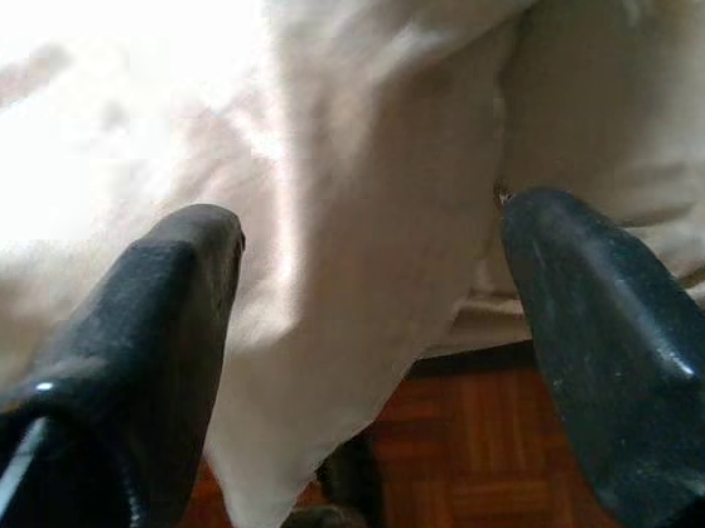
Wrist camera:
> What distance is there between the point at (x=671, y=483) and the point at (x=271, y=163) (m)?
Roughly 0.102 m.
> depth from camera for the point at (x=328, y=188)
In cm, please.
That's 12.5 cm.
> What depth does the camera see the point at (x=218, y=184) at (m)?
The depth is 0.128 m.
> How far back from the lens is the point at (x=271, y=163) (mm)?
Around 124 mm.
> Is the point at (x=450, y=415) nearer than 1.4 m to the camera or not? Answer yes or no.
yes
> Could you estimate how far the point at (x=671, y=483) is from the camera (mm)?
About 56 mm from the camera.
